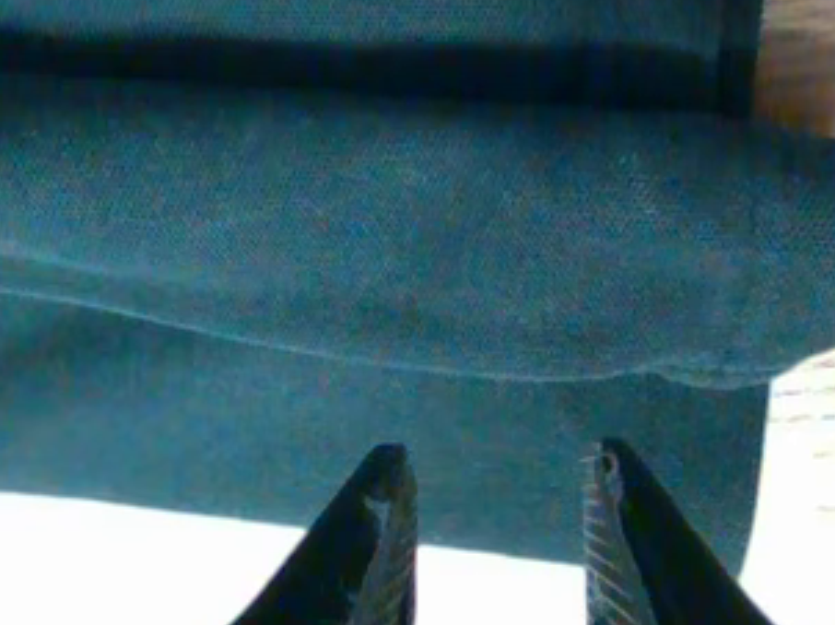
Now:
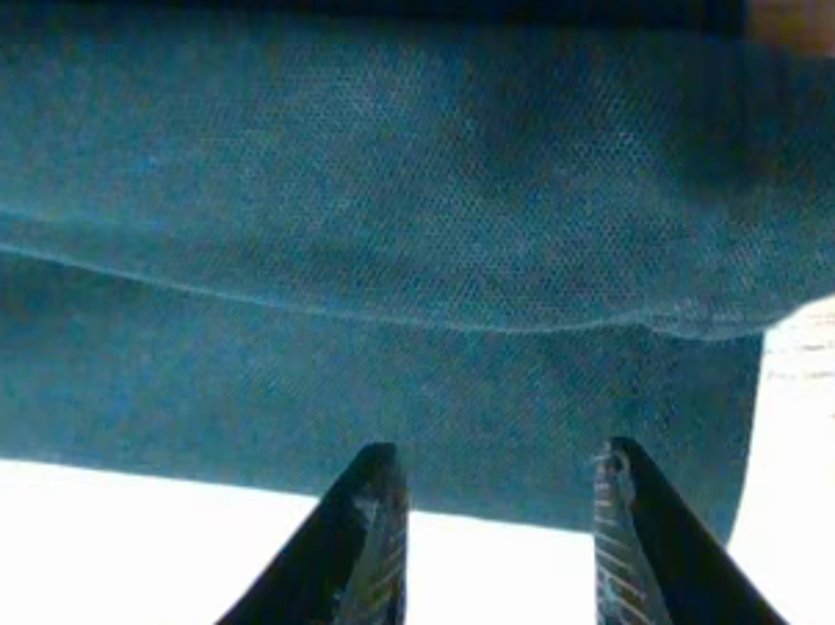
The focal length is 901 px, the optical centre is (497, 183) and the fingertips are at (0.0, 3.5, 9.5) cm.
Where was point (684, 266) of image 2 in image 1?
[698, 322]
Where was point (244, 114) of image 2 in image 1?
[303, 184]
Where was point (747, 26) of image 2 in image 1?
[753, 107]
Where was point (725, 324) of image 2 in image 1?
[735, 375]
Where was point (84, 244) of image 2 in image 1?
[148, 298]
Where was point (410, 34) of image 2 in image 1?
[454, 113]
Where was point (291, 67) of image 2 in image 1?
[346, 143]
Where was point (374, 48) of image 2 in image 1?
[421, 126]
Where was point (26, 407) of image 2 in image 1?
[82, 448]
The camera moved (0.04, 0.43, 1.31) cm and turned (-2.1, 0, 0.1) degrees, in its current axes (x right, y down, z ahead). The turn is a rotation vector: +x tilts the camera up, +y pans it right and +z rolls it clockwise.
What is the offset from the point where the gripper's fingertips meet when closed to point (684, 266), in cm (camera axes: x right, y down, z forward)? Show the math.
In image 1: (698, 322)
Lens distortion: small
With the camera's turn undone = (698, 322) rotated by (2.1, 0, -0.1) degrees = (697, 288)
Shift in y = 288 - 266 = 22 px
Pixels from centre = 288 - 183 = 105 px
Depth = (focal length * move down - pixels from centre * move ahead) / shift = (901 * 0.43 - 105 * 1.31) / 22 = (387.43 - 137.55) / 22 = 249.88 / 22 = 11.4 cm
Right of the camera = (x - centre x) * depth / focal length = (684 - 497) * 11.4 / 901 = 2.4 cm
Down from the camera = (y - centre y) * depth / focal length = (266 - 183) * 11.4 / 901 = 1.1 cm
From the fingertips = (right, down, depth) - fingertips = (2.4, 1.1, 11.4) - (0.0, 3.5, 9.5) = (2.4, -2.4, 1.9) cm
Between the fingers? no
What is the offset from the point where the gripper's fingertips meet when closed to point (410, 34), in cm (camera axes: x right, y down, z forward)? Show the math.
In image 1: (454, 113)
Lens distortion: small
With the camera's turn undone = (454, 113) rotated by (2.1, 0, -0.1) degrees = (454, 80)
Shift in y = 80 - 34 = 46 px
Pixels from centre = 80 - 183 = -103 px
Depth = (focal length * move down - pixels from centre * move ahead) / shift = (901 * 0.43 - (-103) * 1.31) / 46 = (387.43 - (-134.93)) / 46 = 522.36 / 46 = 11.4 cm
Right of the camera = (x - centre x) * depth / focal length = (410 - 497) * 11.4 / 901 = -1.1 cm
Down from the camera = (y - centre y) * depth / focal length = (34 - 183) * 11.4 / 901 = -1.9 cm
From the fingertips = (right, down, depth) - fingertips = (-1.1, -1.9, 11.4) - (0.0, 3.5, 9.5) = (-1.1, -5.4, 1.9) cm
Between the fingers? no
